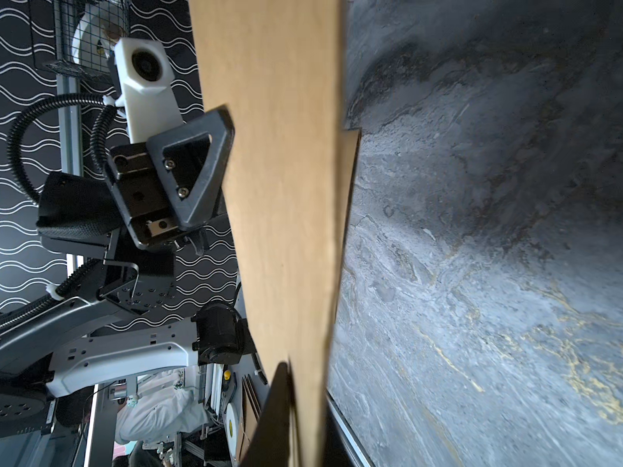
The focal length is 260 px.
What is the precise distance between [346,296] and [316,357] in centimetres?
26.4

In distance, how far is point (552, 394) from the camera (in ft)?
0.54

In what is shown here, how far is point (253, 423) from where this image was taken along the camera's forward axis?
586mm

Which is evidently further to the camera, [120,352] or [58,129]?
[58,129]

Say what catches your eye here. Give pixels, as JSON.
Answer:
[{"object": "bag", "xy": [284, 161]}]

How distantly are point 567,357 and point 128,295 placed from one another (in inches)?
14.71

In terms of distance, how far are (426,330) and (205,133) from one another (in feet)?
0.76

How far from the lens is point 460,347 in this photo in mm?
213

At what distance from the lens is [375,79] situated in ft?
0.97

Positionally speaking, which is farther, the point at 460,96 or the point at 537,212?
the point at 460,96

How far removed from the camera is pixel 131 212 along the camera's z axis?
182 millimetres

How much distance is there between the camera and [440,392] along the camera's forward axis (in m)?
0.23

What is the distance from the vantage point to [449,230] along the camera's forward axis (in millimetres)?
222

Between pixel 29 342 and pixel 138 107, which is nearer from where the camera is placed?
pixel 138 107

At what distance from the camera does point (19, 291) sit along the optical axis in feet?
1.77

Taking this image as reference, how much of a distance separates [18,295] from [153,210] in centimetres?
65.0

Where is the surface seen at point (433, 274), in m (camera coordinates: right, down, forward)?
(0.105, 0.033, 0.233)

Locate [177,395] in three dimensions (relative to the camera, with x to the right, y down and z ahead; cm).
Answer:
(-68.8, 77.2, 131.4)
